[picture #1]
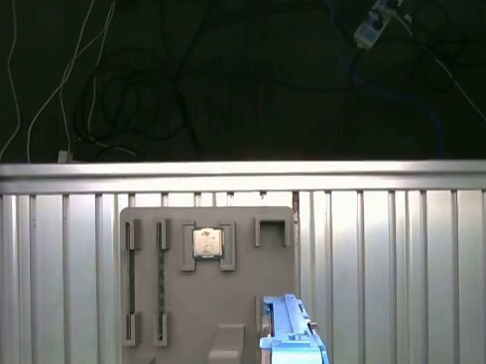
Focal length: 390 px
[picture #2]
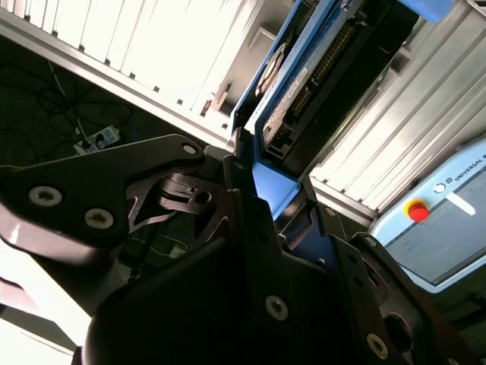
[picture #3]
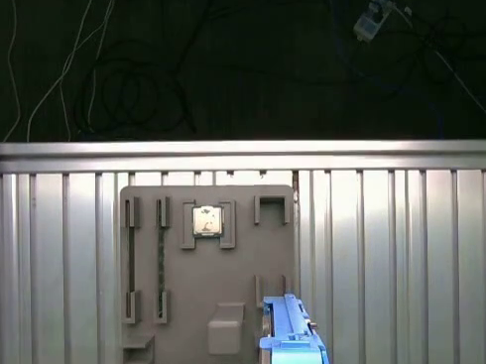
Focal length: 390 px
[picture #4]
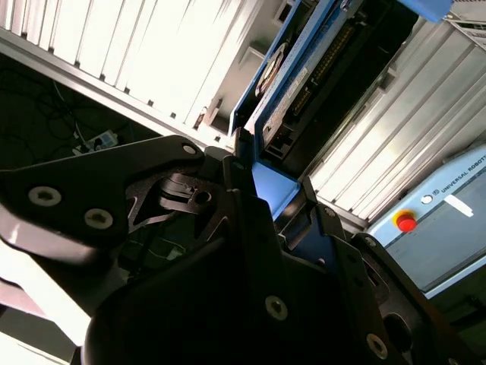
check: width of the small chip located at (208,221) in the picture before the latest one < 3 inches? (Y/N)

Y

